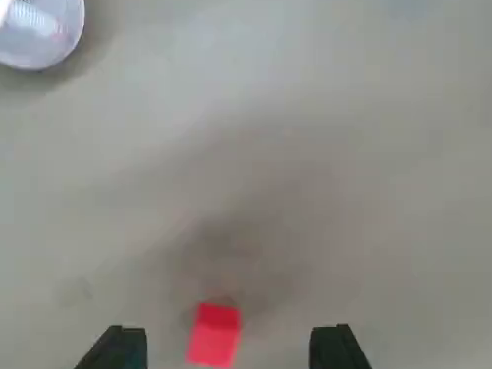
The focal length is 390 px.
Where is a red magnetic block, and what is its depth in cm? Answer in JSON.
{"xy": [218, 322], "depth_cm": 31.0}
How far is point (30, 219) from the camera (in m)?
0.295
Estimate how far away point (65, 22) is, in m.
0.237
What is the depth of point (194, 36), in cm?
26.8
